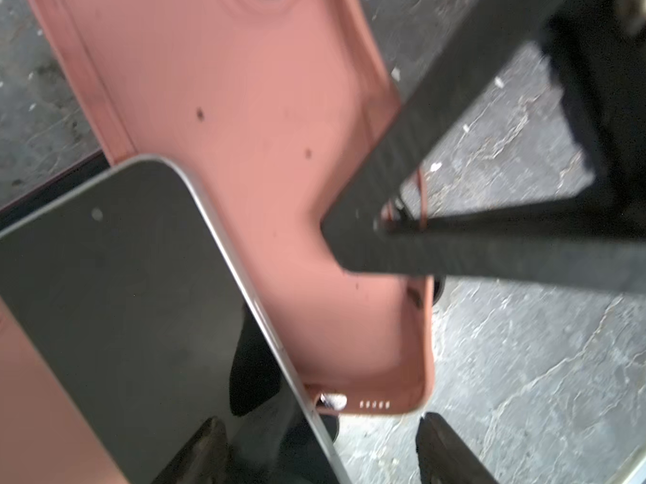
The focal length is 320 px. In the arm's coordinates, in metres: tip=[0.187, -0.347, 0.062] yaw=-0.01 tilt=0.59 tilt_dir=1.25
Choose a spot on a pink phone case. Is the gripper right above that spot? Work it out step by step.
Pink phone case: pixel (253, 133)
Where the gripper would land: (301, 388)
Gap right in the image ≈ -0.022 m
Gap up in the image ≈ 0.080 m
Image right, in the arm's axes = (cos(yaw), sin(yaw)) = (cos(-0.01), sin(-0.01)) = (1.000, -0.010)
Image up, in the arm's axes = (-sin(yaw), cos(yaw)) = (0.010, 1.000)
Move = gap right * image right + gap up * image up = -0.022 * (1.000, -0.010) + 0.080 * (0.010, 1.000) = (-0.021, 0.080) m
New position = tip + move = (0.187, -0.347) + (-0.021, 0.080) = (0.166, -0.267) m
Length of the move = sqrt((-0.021)^2 + 0.080^2) = 0.083 m
Lined up (within 0.02 m)? 0.083 >= 0.02, so no
